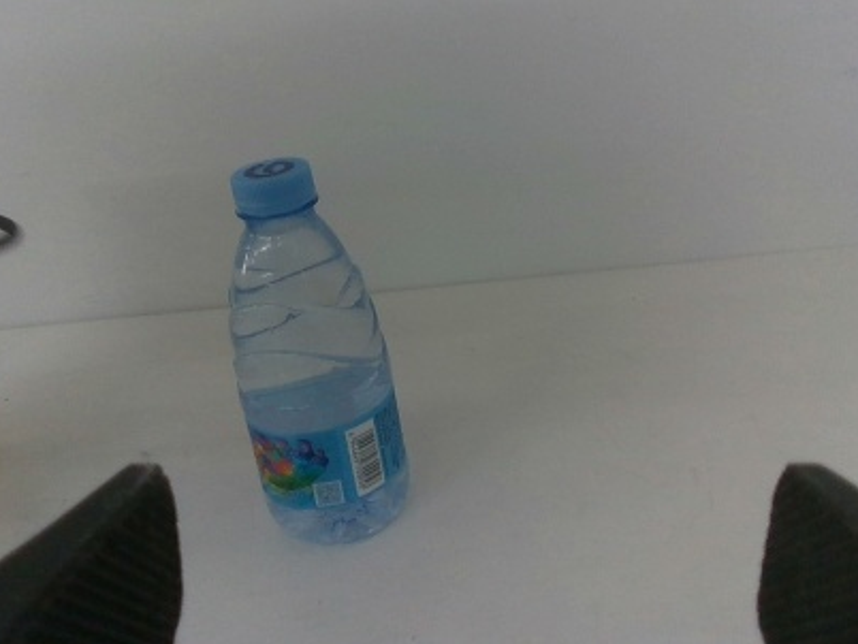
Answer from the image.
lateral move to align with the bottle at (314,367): left: 50mm
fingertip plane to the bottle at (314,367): 247mm
